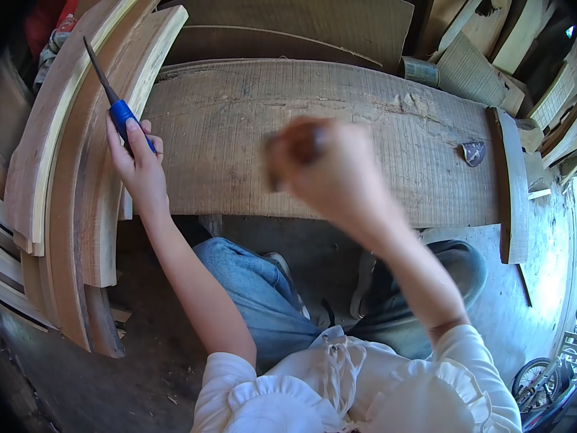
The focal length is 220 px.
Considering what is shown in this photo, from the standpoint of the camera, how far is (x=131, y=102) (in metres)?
0.232

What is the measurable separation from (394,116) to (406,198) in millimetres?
161

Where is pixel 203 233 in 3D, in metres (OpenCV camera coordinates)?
(-0.198, 0.038, 0.488)

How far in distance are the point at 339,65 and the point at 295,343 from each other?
54.6 cm

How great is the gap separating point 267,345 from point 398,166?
0.387m

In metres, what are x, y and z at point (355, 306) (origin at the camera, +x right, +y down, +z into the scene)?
(0.206, 0.278, 0.620)

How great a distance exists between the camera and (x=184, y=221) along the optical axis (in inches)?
17.72

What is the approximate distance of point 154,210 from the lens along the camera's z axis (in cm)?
20.2

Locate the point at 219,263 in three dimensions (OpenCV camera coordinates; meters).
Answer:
(-0.097, 0.065, 0.294)

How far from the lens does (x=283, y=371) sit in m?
0.260

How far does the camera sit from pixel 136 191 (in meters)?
0.191

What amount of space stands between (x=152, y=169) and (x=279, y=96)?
0.258 metres

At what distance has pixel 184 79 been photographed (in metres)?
0.344

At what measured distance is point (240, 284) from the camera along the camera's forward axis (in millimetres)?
305

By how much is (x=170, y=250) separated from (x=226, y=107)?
262mm

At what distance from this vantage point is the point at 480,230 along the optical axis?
69.8 centimetres

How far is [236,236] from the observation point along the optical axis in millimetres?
647
